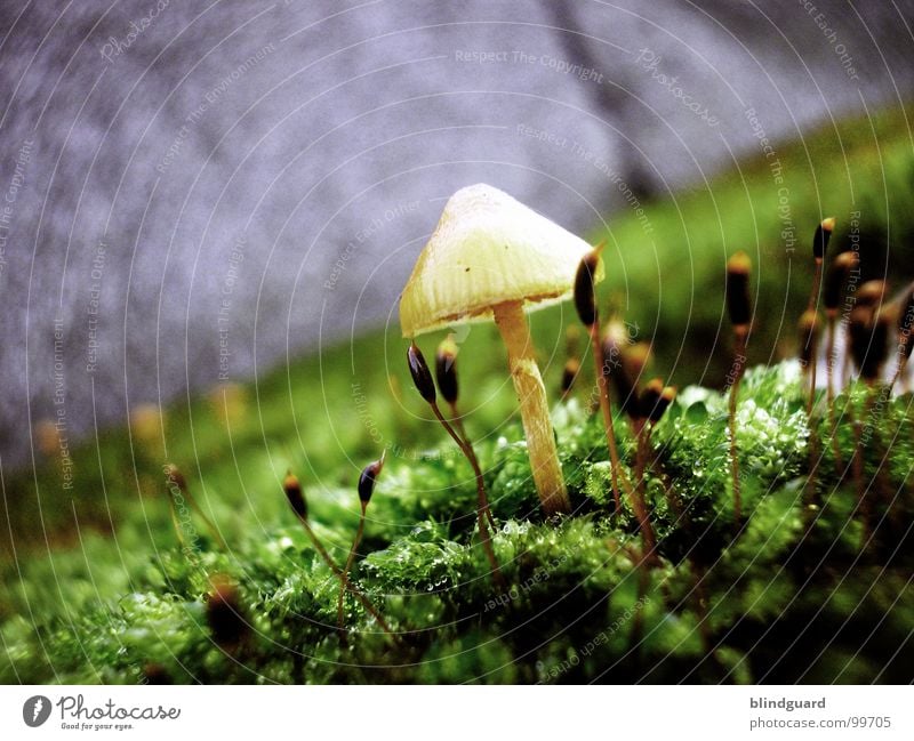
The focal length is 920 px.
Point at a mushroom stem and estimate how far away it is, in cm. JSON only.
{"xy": [534, 409], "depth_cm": 5.9}
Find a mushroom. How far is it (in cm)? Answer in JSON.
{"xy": [500, 291], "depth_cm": 5.2}
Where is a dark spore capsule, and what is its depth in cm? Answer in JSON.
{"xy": [738, 289], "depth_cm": 5.3}
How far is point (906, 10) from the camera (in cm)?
7.2
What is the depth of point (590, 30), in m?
0.07
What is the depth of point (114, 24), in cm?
7.1
